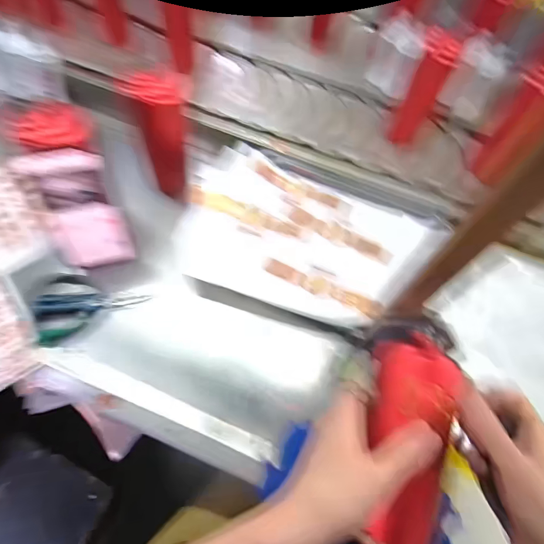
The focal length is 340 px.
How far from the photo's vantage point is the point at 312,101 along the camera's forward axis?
680 millimetres

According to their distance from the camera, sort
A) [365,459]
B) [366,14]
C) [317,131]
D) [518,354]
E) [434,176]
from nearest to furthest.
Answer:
[365,459], [518,354], [434,176], [317,131], [366,14]

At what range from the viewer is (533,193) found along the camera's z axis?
0.203 metres

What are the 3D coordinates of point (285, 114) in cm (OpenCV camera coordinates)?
(2.6, -31.6, 67.3)

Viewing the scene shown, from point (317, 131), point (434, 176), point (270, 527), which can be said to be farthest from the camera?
point (317, 131)

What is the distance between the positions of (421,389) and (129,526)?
0.671 meters

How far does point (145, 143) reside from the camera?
501 millimetres

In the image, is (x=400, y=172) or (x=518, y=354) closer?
(x=518, y=354)

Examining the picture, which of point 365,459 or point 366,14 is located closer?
point 365,459

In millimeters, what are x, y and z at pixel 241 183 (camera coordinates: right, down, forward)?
(-50, -145, 549)

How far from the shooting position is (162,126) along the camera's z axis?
489mm

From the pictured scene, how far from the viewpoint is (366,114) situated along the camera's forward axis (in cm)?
65.2

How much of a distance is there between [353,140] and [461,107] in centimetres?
22.5

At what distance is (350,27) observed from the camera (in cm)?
76.3

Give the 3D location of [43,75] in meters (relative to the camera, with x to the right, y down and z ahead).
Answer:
(-0.425, -0.364, 0.624)

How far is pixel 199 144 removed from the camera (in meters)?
0.531

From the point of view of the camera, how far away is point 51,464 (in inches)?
27.00

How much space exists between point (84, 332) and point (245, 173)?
0.337m

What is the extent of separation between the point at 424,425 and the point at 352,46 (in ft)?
2.706

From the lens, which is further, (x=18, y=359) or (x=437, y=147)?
(x=437, y=147)

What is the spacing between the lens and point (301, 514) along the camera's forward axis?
22.4cm

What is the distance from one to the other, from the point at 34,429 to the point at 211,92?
78.1 centimetres

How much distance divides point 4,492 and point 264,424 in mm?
625
